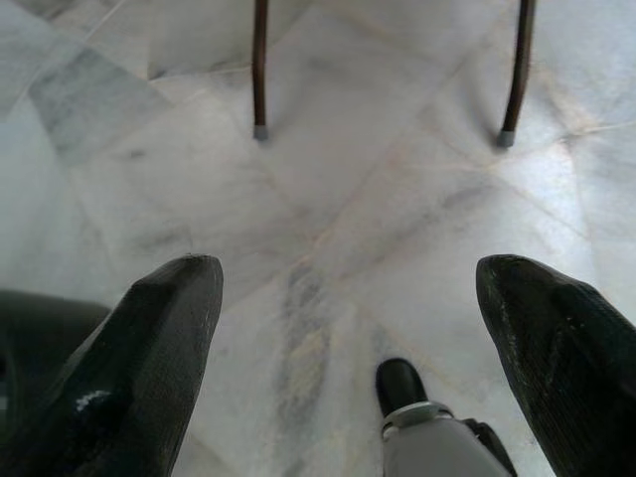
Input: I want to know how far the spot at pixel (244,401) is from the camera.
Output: Approx. 63.6 centimeters.
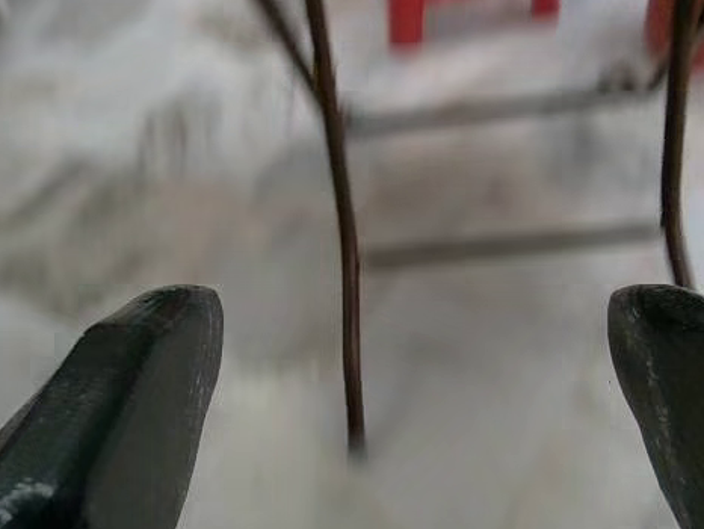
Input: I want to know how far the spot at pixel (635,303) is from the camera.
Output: Approx. 9.2 centimeters.
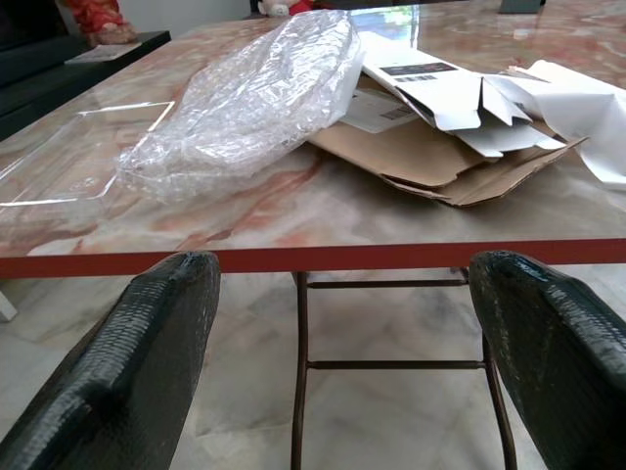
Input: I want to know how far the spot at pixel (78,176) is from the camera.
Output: Approx. 30.4 centimeters.
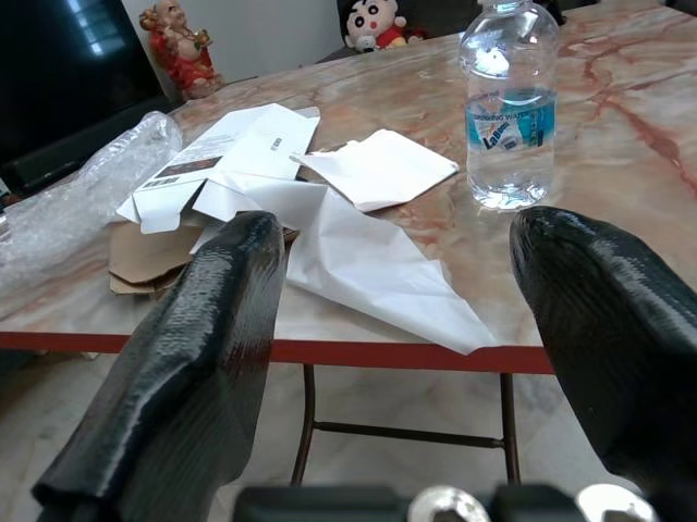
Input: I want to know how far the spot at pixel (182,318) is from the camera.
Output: Approx. 5.9 centimeters.
